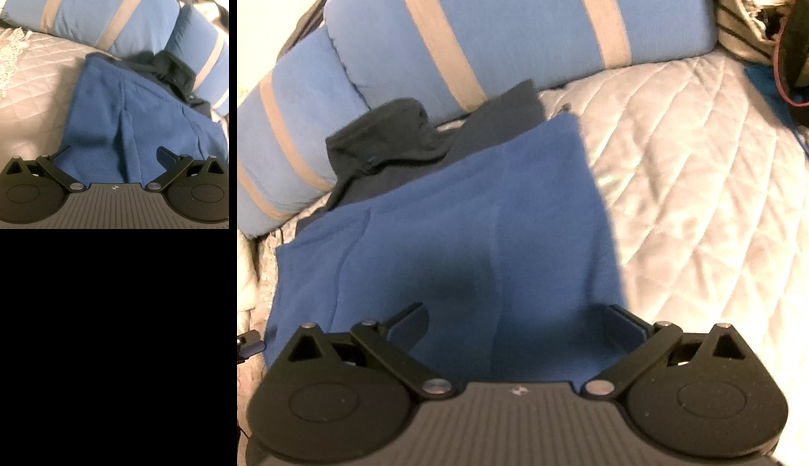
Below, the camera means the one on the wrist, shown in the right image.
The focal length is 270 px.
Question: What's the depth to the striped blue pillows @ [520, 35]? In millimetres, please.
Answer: Maybe 304 millimetres.

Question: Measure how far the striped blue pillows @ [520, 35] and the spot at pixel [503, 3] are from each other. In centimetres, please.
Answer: 5.4 centimetres

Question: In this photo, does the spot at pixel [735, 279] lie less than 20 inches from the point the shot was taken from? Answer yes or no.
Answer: Yes

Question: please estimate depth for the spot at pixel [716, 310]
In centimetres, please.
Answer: Looks like 16.6 centimetres.

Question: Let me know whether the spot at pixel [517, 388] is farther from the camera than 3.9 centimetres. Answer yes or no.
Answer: Yes

